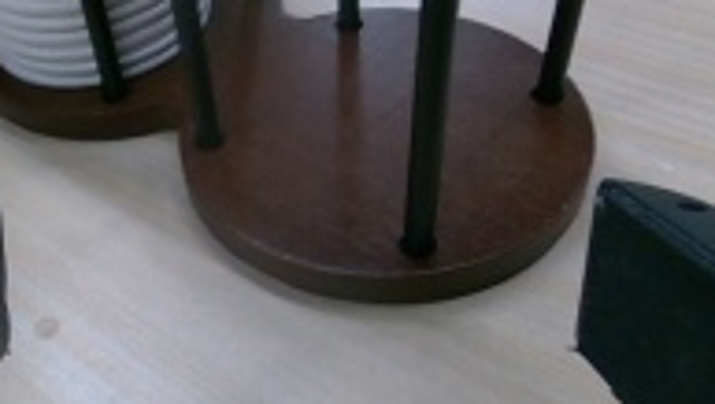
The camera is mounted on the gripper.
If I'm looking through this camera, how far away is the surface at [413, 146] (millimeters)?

163

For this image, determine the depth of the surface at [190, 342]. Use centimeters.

18.1

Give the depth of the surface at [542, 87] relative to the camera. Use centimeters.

22.0

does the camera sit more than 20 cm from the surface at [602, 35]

Yes

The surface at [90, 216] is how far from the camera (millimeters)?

209

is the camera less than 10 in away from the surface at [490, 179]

Yes

